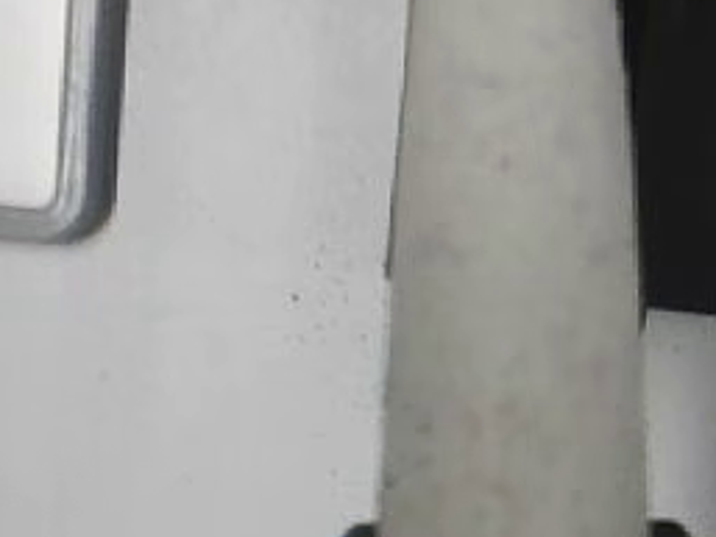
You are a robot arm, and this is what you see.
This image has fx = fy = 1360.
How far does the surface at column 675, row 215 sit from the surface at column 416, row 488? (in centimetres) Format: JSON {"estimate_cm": 22.7}
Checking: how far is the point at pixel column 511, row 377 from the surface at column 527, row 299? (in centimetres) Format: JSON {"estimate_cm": 0.6}
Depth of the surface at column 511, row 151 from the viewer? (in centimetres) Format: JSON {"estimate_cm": 9.6}
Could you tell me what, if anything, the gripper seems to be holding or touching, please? Possibly the pale strip, but it's unclear
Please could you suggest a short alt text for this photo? Close-up of a pale smudged strip over a speckled white surface
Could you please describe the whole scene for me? A long, pale greyish-beige strip with faint smudges runs from the top to the bottom of the view, over a white surface with a few dark specks. At the upper left is the rounded corner of a grey, metallic-looking frame, and at the upper right is a black area. Two small dark shapes show at the bottom edge, one on each side of the strip.
